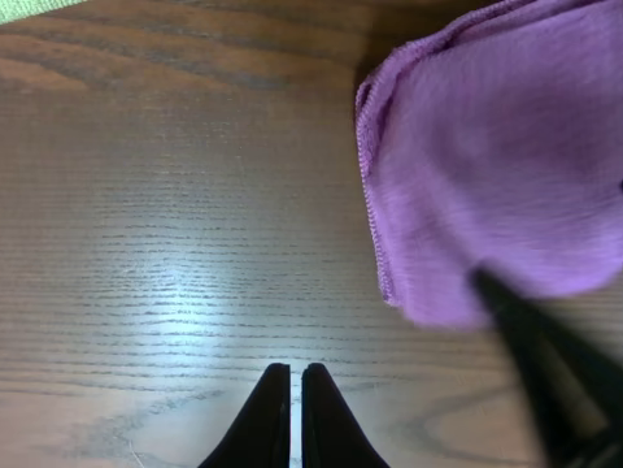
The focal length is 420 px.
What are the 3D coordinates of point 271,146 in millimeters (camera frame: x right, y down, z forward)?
(-22, -48, 229)

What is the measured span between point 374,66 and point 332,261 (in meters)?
0.11

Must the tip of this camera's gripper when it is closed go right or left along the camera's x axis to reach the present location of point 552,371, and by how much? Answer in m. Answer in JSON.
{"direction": "right", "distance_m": 0.070}

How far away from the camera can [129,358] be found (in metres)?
0.25

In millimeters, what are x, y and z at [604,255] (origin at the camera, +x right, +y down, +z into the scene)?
(165, 12, 243)

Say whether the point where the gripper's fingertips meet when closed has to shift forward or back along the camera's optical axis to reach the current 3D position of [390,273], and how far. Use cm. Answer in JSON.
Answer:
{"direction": "forward", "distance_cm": 14.8}

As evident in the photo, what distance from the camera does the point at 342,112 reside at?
22.9 cm

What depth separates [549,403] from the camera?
134mm

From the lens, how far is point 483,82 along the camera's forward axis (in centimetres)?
22.2

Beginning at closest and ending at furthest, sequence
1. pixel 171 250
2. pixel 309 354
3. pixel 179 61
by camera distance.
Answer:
1. pixel 179 61
2. pixel 171 250
3. pixel 309 354

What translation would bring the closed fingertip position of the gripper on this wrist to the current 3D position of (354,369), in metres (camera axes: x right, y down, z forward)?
(0.033, 0.053, 0.176)

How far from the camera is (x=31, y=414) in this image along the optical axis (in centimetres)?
25.2

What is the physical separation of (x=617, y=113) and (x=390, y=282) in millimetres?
149

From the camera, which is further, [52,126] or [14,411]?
[14,411]

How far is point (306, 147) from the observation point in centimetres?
23.2

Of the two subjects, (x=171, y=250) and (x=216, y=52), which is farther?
(x=171, y=250)

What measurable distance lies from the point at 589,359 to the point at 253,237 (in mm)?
170

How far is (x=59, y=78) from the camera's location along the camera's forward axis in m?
0.21

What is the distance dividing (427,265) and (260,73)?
5.45 inches

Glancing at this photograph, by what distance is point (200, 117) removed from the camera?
221 millimetres

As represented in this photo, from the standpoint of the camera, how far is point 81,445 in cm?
26.2

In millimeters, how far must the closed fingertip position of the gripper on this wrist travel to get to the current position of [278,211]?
152

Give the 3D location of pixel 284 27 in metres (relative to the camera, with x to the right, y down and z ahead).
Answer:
(-0.014, -0.105, 0.215)

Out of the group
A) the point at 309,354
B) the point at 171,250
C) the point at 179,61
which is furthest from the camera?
the point at 309,354

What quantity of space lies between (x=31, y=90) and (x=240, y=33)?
111mm

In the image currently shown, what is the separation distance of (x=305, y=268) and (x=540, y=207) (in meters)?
0.13

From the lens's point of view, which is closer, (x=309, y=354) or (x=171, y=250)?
(x=171, y=250)
